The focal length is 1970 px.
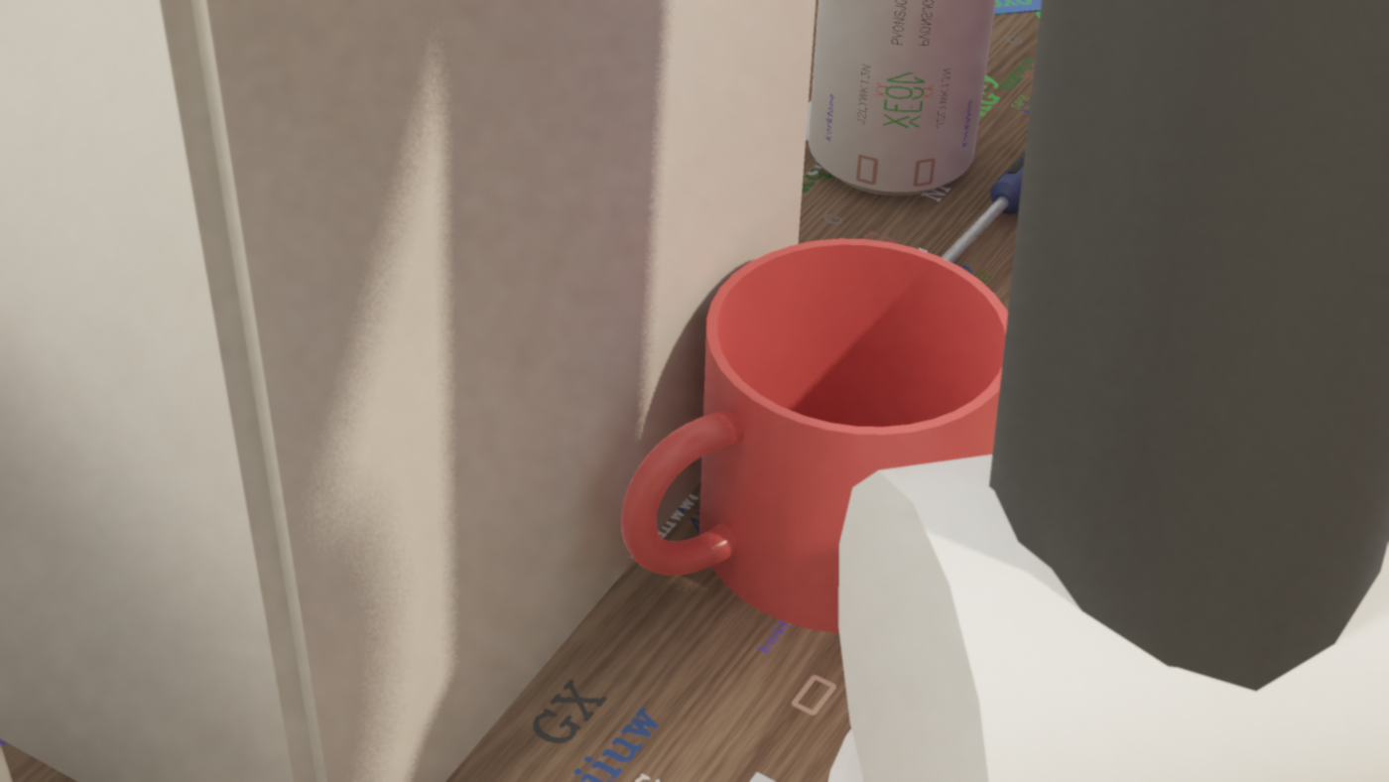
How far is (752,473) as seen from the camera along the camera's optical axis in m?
0.559

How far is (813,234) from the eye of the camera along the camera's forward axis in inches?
28.97

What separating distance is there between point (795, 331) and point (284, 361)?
9.68 inches

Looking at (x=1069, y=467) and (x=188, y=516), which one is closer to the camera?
(x=1069, y=467)

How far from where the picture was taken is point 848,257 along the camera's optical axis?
0.601 meters

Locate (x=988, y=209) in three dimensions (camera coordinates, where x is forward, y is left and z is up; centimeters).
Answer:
(73.4, -11.0, 6.7)

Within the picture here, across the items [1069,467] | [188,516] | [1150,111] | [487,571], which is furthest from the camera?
[487,571]

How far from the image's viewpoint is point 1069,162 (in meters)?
0.355

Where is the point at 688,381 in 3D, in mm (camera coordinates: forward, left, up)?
(593, 2, 3)

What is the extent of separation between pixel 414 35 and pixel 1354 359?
0.193 meters

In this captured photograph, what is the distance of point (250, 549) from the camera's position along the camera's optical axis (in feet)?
1.380

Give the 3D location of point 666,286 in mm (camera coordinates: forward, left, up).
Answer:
(554, 8, 29)

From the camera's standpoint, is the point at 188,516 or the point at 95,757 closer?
the point at 188,516

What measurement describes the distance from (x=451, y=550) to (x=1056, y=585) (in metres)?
0.165

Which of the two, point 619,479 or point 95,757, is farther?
point 619,479

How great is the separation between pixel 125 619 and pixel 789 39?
0.247m

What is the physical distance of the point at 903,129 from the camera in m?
0.729

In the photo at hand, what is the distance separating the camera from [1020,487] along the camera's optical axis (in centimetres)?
40.0

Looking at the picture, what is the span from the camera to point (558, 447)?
528 mm

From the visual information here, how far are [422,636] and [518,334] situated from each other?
8.1 cm

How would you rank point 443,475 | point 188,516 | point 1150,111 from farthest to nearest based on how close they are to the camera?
point 443,475
point 188,516
point 1150,111

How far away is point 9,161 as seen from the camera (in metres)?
0.384

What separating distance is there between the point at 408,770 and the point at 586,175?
163 mm
